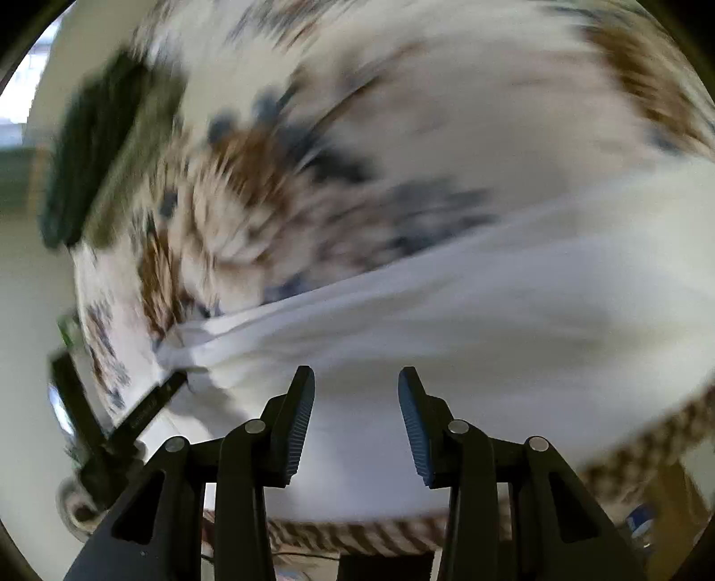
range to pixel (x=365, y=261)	18 centimetres
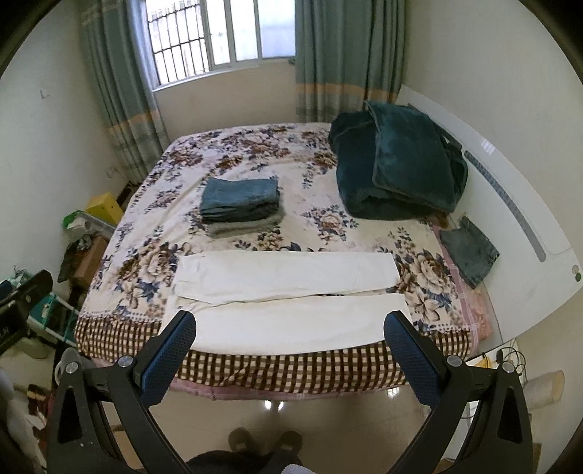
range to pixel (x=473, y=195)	83 centimetres
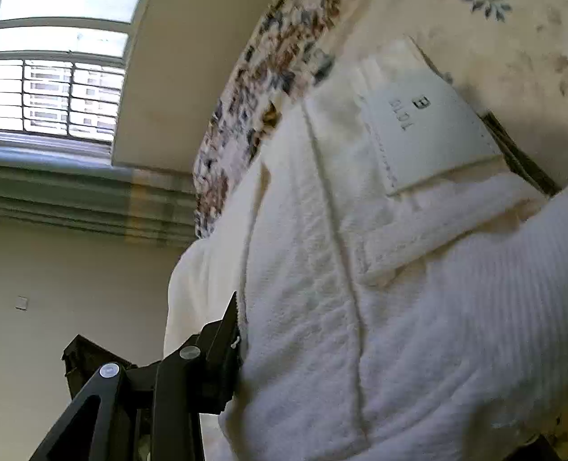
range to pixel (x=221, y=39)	100 centimetres
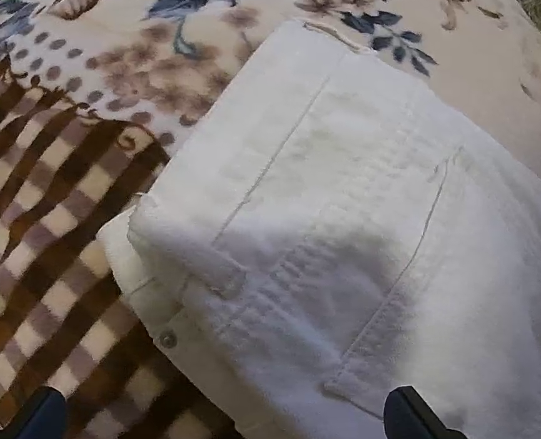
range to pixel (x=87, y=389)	15 centimetres
